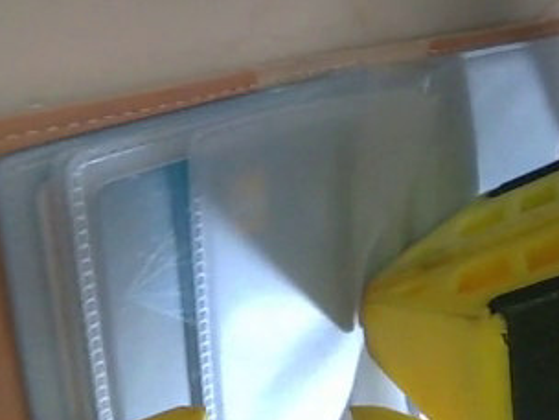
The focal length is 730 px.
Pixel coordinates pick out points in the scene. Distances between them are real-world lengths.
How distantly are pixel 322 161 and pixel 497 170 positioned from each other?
55 millimetres

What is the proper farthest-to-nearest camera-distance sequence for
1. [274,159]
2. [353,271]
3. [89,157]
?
1. [353,271]
2. [274,159]
3. [89,157]

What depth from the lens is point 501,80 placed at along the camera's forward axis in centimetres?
16.0

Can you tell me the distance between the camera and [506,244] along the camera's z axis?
0.440ft

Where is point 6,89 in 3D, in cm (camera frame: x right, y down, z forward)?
(-3.9, -1.7, 10.2)

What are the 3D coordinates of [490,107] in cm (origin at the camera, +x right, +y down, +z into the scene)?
(4.6, -2.3, 16.0)

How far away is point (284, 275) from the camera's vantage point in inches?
5.28

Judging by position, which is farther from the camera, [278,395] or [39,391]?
[278,395]

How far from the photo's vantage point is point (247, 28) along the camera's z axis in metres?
0.123

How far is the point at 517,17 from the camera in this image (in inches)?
6.60

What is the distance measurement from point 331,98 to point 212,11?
2.8 centimetres

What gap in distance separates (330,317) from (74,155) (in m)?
0.065

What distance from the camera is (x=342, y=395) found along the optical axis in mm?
155

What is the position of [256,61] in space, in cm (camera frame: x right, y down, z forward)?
(-0.4, -2.6, 12.7)

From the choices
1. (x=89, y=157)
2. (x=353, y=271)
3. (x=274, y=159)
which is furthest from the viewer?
(x=353, y=271)

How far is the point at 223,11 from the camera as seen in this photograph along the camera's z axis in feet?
0.393

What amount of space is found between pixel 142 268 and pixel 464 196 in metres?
0.081

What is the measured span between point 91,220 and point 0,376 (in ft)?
0.094

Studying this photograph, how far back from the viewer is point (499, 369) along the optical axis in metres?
0.118

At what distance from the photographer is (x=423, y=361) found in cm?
13.3

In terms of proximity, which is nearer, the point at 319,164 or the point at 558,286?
the point at 558,286

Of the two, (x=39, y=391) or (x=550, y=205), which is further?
(x=550, y=205)
